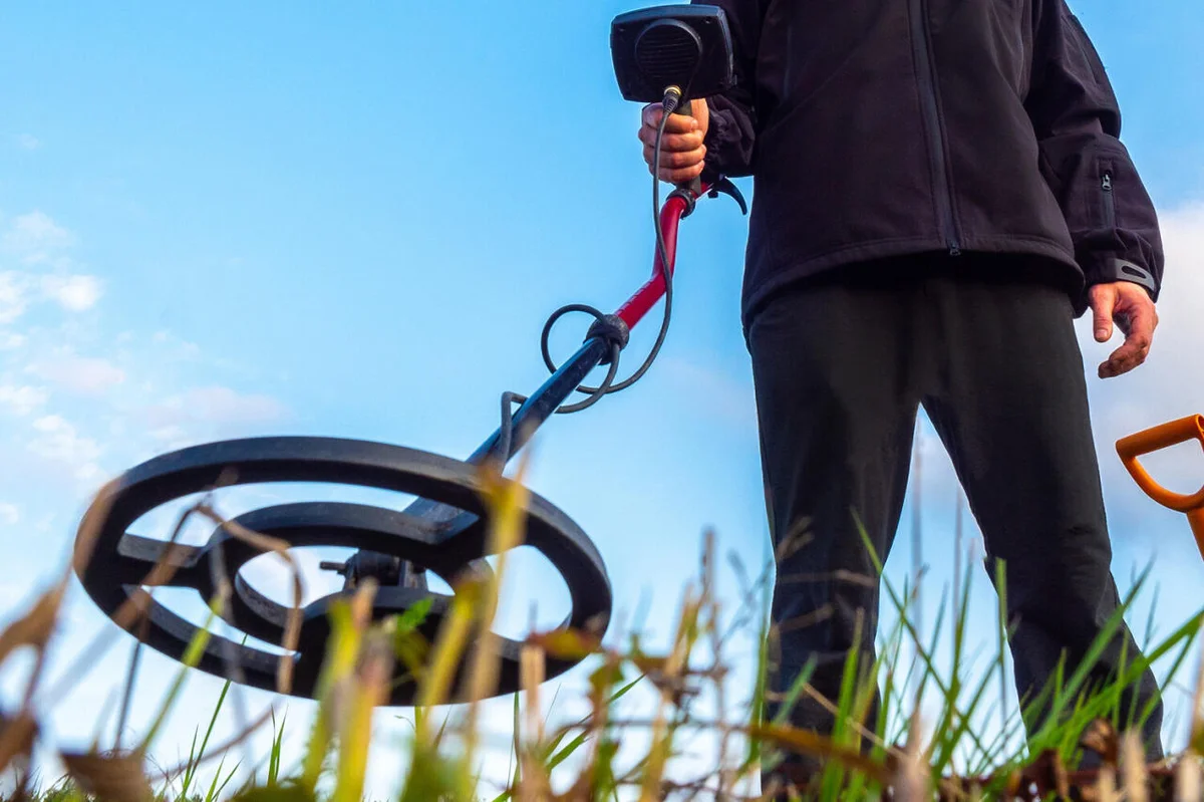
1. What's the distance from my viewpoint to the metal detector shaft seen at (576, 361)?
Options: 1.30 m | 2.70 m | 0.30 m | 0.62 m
2.70 m
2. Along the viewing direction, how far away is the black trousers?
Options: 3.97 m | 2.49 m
2.49 m
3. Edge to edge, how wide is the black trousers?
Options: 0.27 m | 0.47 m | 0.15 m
0.47 m
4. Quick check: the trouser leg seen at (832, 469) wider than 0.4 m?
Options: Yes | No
No
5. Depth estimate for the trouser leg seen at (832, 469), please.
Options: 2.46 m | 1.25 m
2.46 m
